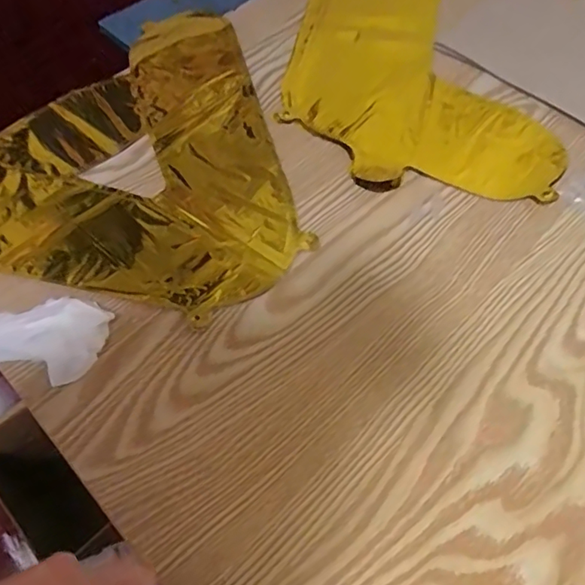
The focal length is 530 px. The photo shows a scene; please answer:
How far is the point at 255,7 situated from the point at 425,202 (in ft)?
1.07

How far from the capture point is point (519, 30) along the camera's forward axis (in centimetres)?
56.9

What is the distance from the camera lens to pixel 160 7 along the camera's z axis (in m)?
0.63

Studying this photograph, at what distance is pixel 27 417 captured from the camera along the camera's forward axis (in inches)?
31.18

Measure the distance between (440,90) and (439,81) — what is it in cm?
1.4

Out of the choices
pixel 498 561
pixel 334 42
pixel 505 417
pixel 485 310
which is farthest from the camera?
pixel 334 42

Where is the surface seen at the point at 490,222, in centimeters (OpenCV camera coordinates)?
(16.0, -5.7, 43.0)

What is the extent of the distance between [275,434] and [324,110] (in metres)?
0.31

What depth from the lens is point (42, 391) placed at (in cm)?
34.8

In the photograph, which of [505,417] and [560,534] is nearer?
[560,534]

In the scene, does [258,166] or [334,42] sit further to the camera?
[334,42]

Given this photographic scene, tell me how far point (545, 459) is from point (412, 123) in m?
0.30

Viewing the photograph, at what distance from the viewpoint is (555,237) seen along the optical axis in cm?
42.2

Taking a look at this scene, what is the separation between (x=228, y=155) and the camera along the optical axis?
1.481 feet

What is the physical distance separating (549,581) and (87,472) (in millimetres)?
271

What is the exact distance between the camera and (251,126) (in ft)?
1.57

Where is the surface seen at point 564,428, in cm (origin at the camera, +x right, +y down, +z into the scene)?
(17.3, 8.6, 34.3)

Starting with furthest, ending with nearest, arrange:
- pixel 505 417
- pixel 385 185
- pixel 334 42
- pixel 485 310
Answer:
pixel 334 42
pixel 385 185
pixel 485 310
pixel 505 417

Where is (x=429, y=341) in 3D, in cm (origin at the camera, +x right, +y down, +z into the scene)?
(9.6, 3.4, 37.2)

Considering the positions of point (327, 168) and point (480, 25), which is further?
point (480, 25)

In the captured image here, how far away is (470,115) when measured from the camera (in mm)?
489

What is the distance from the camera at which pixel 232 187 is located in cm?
43.4

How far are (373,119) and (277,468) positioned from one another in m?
0.33
